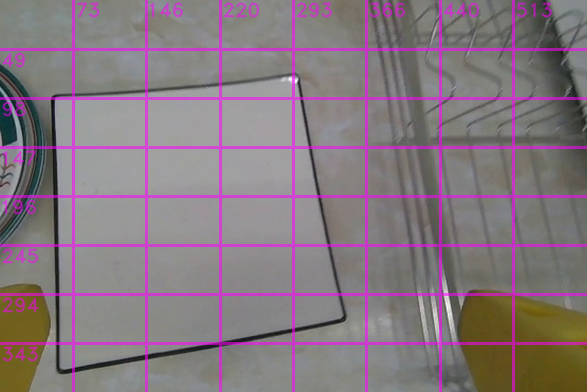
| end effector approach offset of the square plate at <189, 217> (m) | 0.22 |
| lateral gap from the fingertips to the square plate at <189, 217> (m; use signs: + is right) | -0.05 |
